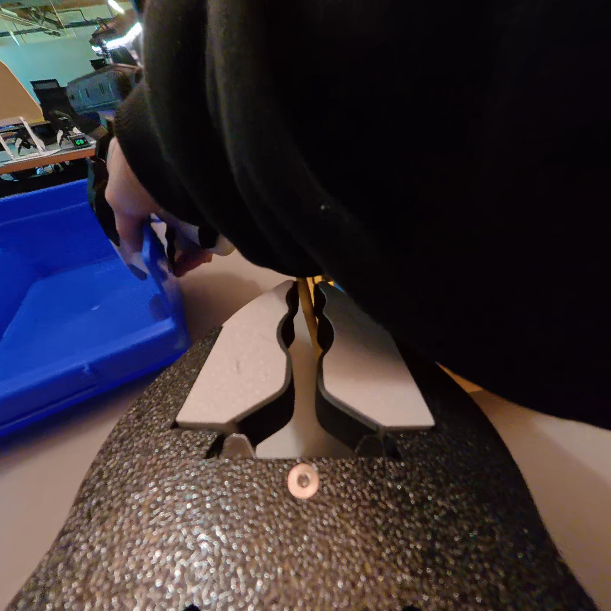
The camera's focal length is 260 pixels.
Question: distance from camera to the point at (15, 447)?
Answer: 18.8 cm, roughly.

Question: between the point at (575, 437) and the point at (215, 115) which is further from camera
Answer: The point at (575, 437) is the more distant one.

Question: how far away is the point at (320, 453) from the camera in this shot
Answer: About 16.1 cm from the camera.

